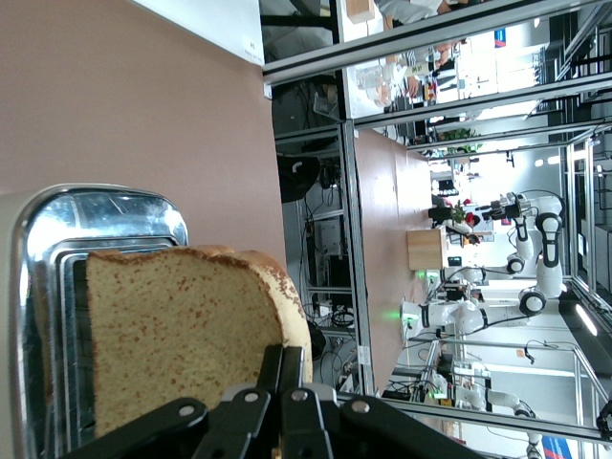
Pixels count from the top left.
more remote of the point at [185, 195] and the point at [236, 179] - The point at [236, 179]
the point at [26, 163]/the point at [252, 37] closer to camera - The point at [26, 163]
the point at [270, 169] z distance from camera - 84.7 centimeters
